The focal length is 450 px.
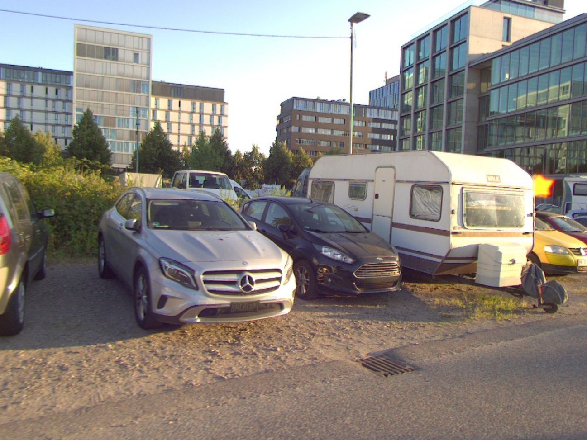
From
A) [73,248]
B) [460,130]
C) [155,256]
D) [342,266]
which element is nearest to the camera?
[155,256]

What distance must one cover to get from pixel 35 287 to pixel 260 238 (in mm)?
3431

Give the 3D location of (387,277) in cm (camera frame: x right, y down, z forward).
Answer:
(136, 81, 662)

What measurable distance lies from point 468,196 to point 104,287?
19.4ft

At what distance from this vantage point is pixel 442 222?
288 inches

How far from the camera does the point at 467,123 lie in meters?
57.8

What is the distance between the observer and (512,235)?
313 inches

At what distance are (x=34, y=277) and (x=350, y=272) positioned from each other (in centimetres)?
483

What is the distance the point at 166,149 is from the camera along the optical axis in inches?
2683

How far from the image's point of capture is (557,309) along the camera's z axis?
7100 mm

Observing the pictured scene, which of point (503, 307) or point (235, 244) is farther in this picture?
point (503, 307)

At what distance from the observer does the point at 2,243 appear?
4139 millimetres

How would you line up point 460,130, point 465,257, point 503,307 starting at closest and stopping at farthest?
point 503,307, point 465,257, point 460,130

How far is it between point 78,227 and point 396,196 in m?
6.53

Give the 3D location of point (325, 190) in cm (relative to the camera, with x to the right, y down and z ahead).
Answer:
(79, -72, 1131)

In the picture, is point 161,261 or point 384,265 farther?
point 384,265

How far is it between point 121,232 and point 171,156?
65905 millimetres

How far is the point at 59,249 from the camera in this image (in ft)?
28.6

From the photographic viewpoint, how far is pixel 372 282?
21.5 ft

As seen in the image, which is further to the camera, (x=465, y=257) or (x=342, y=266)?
(x=465, y=257)

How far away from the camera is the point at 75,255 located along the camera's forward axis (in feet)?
28.0

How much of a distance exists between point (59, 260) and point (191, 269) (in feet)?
16.3

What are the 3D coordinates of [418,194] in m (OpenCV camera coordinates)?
(2.12, -0.42, 7.76)
